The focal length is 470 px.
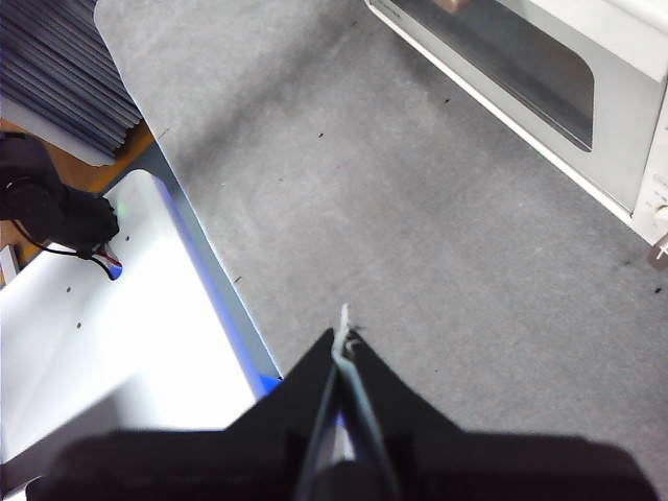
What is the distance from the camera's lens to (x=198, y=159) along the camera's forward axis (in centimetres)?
51.0

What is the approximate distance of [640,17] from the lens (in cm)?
15.2

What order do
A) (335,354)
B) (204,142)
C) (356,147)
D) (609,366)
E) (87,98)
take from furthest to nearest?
(87,98), (204,142), (356,147), (609,366), (335,354)

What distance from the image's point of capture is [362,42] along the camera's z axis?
0.463m

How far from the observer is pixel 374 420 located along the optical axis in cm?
8.2

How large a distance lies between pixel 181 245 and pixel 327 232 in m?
0.168

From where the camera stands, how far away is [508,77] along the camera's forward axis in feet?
0.934

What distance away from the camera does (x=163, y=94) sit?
569 millimetres

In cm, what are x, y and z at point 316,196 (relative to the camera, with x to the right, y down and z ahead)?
(-2.4, -4.8, 43.2)

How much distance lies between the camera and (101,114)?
1.687m

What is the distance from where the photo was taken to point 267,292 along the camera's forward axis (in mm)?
422

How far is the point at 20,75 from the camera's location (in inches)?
58.04

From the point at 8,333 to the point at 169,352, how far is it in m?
0.252

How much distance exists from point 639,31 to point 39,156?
1.561ft

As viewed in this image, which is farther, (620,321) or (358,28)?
(358,28)

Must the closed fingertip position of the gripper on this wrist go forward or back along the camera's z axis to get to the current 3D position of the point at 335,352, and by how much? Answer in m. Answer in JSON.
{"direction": "back", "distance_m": 0.022}

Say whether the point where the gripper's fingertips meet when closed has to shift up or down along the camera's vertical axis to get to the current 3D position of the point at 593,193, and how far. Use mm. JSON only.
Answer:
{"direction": "up", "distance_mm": 62}

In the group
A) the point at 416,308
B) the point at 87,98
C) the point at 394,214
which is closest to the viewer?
the point at 416,308

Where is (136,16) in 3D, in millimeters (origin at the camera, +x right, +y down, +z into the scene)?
(-280, -317, 643)

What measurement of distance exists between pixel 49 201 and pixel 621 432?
496mm

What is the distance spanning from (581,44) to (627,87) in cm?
2.5

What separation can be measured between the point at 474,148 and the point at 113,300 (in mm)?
390

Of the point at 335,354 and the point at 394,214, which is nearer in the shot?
the point at 335,354

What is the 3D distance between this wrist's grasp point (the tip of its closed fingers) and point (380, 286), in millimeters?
247

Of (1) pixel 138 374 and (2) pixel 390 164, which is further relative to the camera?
(1) pixel 138 374

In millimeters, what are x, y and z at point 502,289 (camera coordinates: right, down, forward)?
(115, 29, 338)

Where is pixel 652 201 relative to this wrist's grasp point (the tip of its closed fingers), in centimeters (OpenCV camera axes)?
(15.8, -5.0, 10.6)
